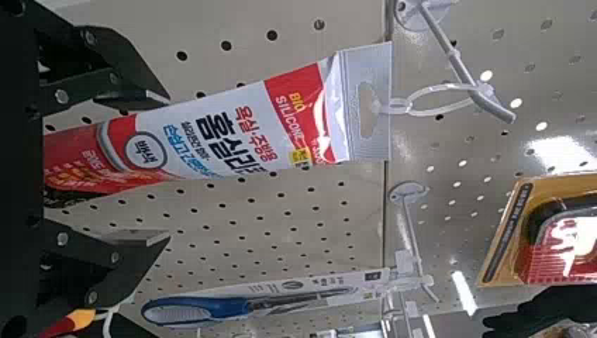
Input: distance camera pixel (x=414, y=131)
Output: 0.245 metres
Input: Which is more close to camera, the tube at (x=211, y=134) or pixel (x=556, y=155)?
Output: the tube at (x=211, y=134)
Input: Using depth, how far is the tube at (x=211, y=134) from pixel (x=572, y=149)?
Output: 0.319 metres
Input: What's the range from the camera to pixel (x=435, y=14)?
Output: 0.179 metres
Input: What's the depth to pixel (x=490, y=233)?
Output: 0.364 metres
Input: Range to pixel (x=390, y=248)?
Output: 0.375 metres
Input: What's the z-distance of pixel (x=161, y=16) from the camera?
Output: 0.173 metres
